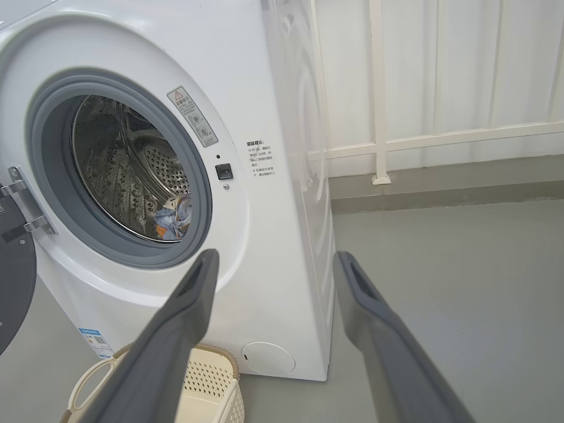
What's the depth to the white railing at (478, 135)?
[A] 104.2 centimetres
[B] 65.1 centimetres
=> A
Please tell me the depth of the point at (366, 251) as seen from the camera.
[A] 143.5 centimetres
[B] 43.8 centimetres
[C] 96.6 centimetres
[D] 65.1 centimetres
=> C
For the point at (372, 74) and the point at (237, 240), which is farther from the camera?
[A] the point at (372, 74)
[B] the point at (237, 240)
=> A
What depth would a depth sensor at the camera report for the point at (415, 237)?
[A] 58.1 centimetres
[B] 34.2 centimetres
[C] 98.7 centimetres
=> C
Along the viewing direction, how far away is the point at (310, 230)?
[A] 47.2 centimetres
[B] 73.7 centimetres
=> A
